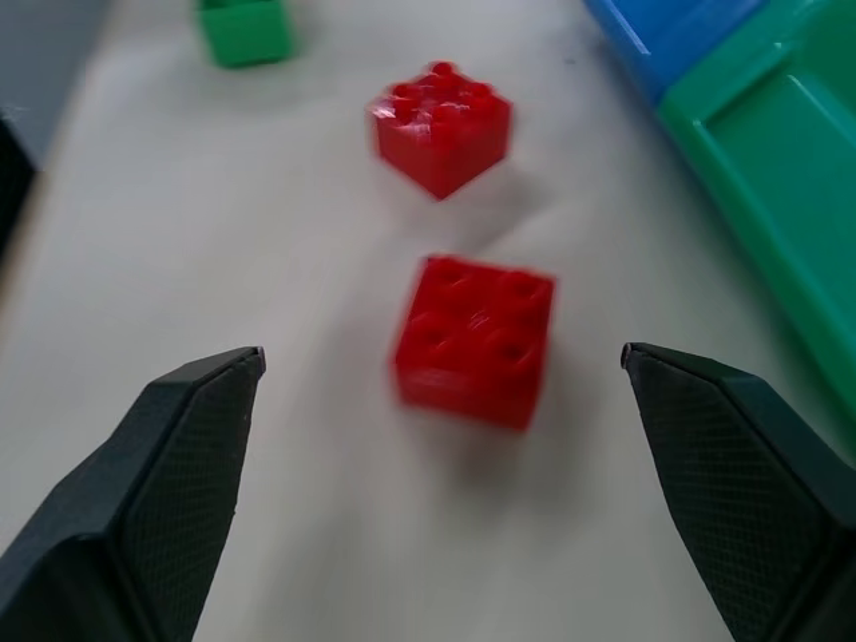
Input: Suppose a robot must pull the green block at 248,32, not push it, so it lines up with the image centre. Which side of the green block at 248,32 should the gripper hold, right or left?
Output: right
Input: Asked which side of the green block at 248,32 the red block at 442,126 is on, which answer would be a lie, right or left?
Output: left
